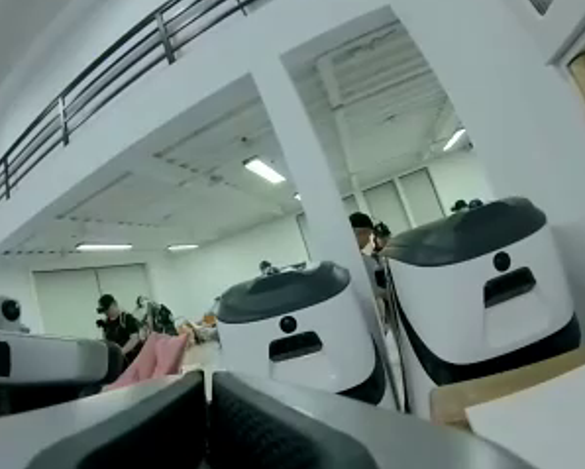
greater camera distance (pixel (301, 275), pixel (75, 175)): Pixel (75, 175).
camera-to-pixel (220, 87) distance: 1.93 metres.
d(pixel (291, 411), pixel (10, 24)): 5.08 metres.
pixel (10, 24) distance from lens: 2.22 metres.
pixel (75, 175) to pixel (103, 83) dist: 1.08 metres.
